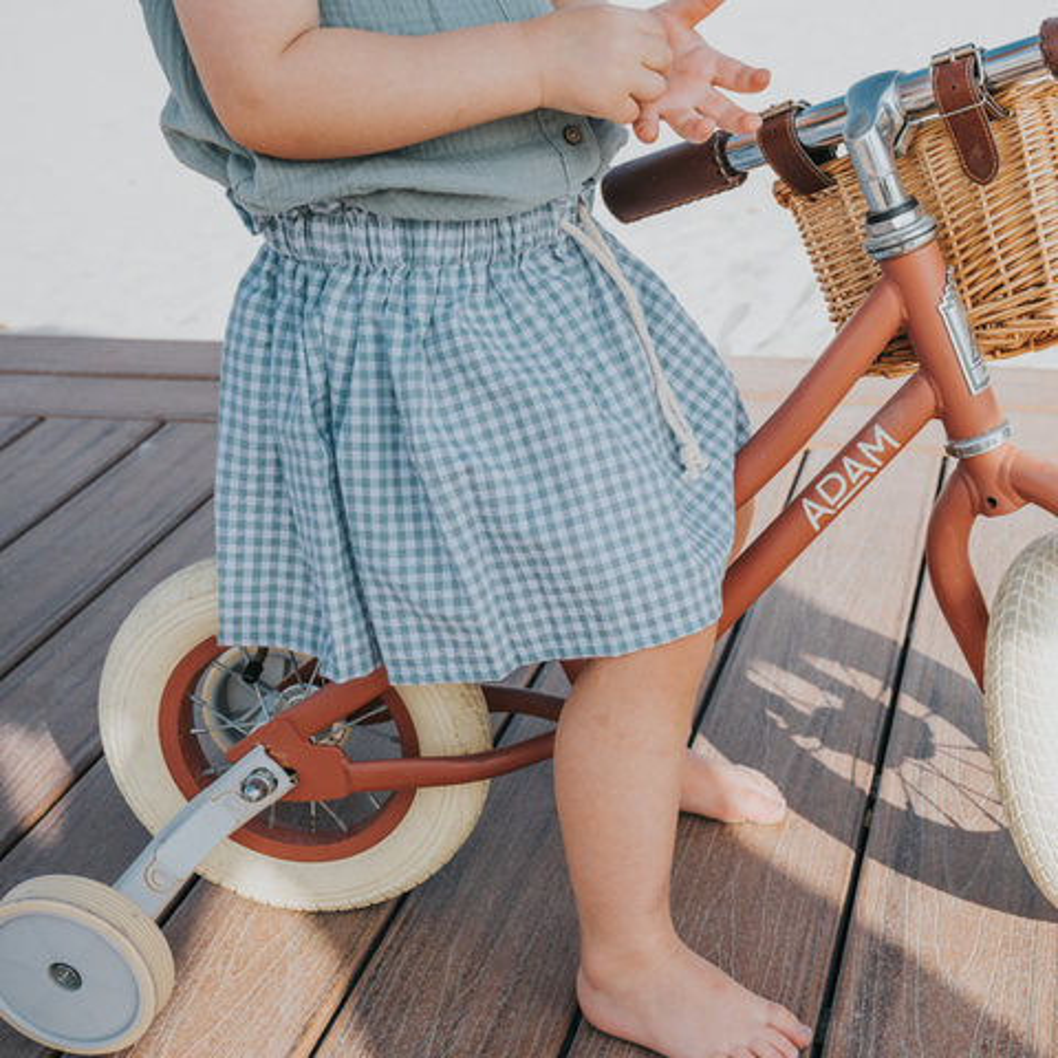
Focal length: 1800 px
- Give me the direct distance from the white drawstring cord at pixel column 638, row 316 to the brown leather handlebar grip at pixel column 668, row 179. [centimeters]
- about 10.7 cm
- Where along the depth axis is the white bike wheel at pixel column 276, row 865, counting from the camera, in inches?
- about 52.8 in
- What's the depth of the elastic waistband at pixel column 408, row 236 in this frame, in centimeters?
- about 112.5 cm
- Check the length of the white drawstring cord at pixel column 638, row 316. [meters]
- about 0.197 m
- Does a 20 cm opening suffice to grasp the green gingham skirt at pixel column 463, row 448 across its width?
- nope
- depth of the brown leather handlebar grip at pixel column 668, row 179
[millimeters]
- about 1209 mm
